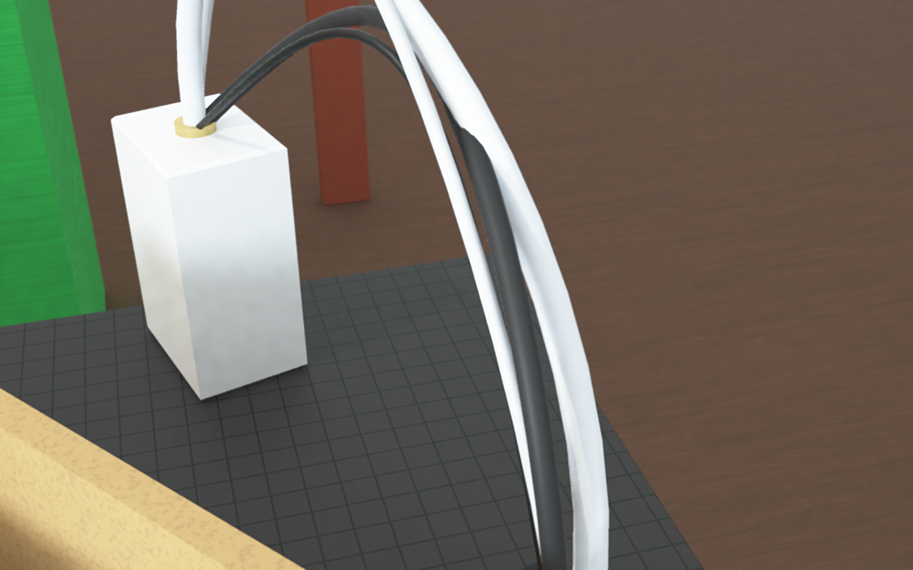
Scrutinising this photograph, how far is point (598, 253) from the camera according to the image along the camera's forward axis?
2.394m

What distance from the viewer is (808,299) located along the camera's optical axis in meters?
2.230

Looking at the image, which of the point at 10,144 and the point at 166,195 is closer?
the point at 166,195

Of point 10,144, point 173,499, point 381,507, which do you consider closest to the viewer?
point 173,499

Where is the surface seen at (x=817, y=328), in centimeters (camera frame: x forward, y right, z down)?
(214.5, 65.9, 7.9)

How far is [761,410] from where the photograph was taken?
6.345ft

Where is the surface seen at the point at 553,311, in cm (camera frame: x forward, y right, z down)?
(36.9, 3.1, 0.8)

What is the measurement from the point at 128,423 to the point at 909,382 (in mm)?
1690

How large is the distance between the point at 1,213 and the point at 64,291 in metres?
0.146

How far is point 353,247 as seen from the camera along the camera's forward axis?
2.429 meters

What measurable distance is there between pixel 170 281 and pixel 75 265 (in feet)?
4.028

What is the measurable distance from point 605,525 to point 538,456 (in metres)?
0.044

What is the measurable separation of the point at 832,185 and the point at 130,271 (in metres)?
1.543

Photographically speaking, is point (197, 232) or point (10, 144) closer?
point (197, 232)

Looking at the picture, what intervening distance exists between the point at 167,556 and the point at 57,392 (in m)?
0.287

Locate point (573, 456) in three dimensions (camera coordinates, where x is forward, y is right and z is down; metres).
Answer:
(0.373, 0.037, 0.054)

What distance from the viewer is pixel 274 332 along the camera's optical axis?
24.10 inches

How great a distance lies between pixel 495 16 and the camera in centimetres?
371.5

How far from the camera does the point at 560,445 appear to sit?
573 mm

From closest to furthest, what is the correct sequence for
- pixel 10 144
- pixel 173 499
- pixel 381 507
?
pixel 173 499, pixel 381 507, pixel 10 144

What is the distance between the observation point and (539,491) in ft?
1.157

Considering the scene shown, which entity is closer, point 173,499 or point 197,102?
point 173,499

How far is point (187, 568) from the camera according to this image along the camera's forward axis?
1.159 feet
